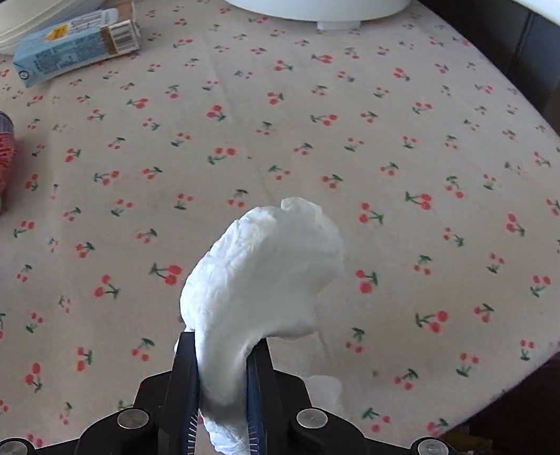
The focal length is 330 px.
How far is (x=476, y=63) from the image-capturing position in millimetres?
301

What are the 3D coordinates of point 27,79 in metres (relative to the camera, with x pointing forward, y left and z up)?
(0.278, 0.228, 0.142)

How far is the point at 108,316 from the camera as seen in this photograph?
0.183 metres

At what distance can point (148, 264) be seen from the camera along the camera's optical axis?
19.9 cm

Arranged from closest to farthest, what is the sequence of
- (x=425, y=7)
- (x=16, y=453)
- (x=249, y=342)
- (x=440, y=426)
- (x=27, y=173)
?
1. (x=16, y=453)
2. (x=249, y=342)
3. (x=440, y=426)
4. (x=27, y=173)
5. (x=425, y=7)

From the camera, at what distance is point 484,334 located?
177mm

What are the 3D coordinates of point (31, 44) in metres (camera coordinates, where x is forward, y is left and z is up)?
(0.273, 0.225, 0.176)

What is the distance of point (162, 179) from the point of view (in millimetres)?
230

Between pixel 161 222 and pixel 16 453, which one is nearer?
pixel 16 453

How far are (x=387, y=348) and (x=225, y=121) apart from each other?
17.8cm

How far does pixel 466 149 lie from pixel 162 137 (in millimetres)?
213

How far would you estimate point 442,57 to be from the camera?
302mm

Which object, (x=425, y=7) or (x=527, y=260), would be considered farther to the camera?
(x=425, y=7)

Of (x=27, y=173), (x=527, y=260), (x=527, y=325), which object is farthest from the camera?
(x=27, y=173)

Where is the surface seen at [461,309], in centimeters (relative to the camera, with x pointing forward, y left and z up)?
(18.5, -9.8, -4.2)

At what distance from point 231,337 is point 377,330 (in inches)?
3.99

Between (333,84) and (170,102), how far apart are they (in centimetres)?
12.4

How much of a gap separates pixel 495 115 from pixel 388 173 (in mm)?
125

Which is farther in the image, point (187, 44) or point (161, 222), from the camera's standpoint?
point (187, 44)

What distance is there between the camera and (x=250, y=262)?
106mm

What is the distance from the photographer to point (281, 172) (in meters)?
0.232

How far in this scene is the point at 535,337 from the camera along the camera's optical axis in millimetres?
174

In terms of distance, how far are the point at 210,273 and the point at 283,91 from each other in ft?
0.661
